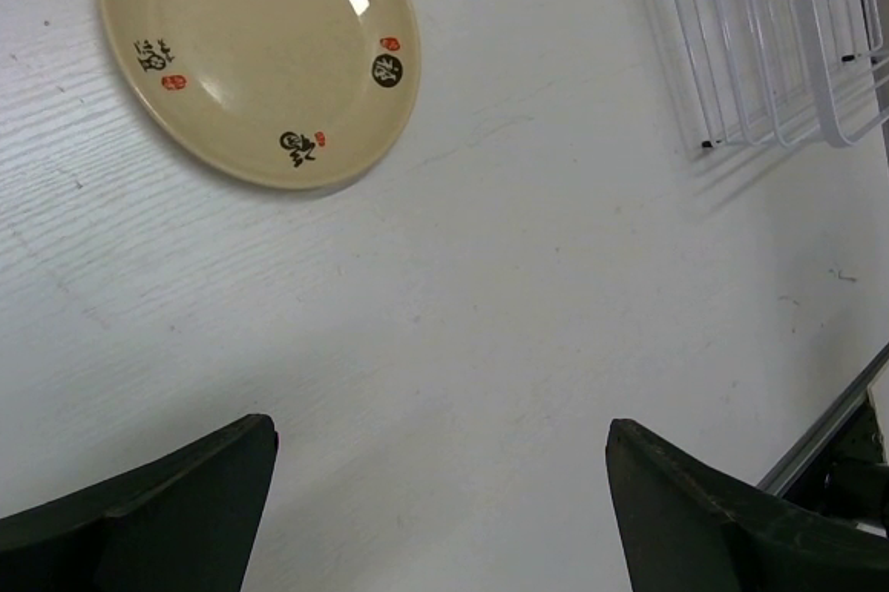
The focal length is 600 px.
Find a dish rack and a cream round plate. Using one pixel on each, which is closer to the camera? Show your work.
Dish rack: at (793, 65), depth ≈ 53.2 cm
Cream round plate: at (288, 88), depth ≈ 30.7 cm
Compare the depths: 30.7 < 53.2
Closer: cream round plate
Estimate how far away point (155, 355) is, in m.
0.286
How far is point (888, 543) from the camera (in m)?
0.072
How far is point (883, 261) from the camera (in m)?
0.649
